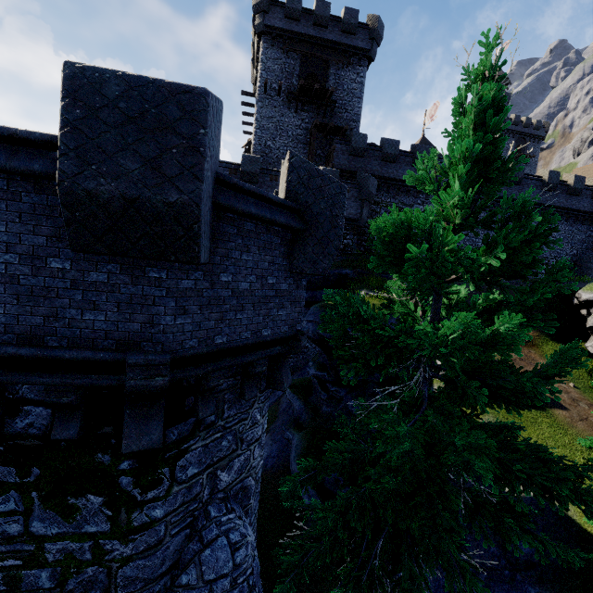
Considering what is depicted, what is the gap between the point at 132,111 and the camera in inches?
115

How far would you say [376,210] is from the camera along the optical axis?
2728cm

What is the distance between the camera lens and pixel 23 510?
13.8ft

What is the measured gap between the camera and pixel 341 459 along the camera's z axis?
17.6ft

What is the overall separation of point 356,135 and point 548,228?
23920 millimetres

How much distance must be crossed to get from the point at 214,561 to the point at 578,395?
15.8 metres

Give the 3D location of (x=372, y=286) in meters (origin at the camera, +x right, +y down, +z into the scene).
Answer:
(4.52, -0.58, 17.73)

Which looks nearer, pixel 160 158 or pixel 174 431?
pixel 160 158

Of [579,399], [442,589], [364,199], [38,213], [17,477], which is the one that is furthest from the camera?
[364,199]

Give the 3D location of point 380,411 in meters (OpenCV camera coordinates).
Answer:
(2.06, 2.83, 7.29)

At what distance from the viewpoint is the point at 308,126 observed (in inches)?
1074

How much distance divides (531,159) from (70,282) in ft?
270

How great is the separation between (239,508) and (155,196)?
20.1 feet

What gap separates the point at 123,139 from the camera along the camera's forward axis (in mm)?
2938

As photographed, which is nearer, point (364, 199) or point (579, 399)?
point (579, 399)

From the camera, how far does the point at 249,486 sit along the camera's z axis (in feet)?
21.4

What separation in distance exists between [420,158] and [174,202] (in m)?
4.68

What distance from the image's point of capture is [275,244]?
17.6 feet

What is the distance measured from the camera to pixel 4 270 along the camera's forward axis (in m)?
3.49

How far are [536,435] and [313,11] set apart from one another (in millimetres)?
34385

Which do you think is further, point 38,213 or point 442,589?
point 442,589

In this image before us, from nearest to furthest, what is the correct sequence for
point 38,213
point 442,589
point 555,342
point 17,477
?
1. point 38,213
2. point 17,477
3. point 442,589
4. point 555,342

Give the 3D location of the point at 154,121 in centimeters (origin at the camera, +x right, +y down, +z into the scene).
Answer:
(-142, -175, 296)
